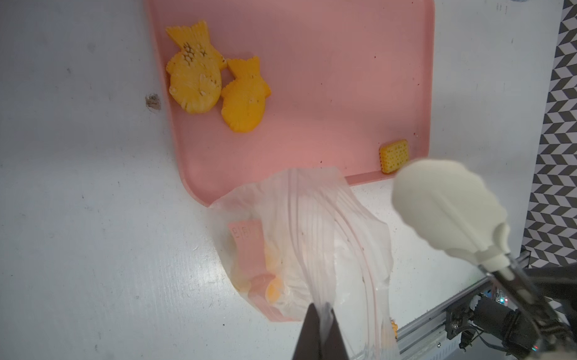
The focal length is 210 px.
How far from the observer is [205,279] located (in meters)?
0.206

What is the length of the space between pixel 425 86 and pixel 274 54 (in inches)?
8.72

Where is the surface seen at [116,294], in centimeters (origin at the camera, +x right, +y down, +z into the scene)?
(-13.9, 8.8, 18.1)

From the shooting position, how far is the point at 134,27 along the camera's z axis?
169mm

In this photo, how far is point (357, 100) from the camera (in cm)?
24.7

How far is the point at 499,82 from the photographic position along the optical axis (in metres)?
0.372

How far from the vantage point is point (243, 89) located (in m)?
0.186

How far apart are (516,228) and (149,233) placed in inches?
30.42

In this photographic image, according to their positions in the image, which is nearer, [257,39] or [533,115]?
[257,39]

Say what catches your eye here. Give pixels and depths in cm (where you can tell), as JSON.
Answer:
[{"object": "cracker", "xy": [393, 156], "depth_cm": 26.7}, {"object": "tray", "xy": [316, 72], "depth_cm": 22.4}, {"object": "bag", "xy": [316, 230]}]

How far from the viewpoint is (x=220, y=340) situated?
21.8 centimetres

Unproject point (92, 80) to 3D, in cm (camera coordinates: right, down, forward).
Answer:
(-13.5, -6.4, 16.4)

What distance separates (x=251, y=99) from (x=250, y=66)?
2.8 centimetres

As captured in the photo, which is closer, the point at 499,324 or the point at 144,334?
the point at 144,334

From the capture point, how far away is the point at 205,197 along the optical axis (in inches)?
7.72

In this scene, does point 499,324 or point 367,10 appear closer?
point 367,10

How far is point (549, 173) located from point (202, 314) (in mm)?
819
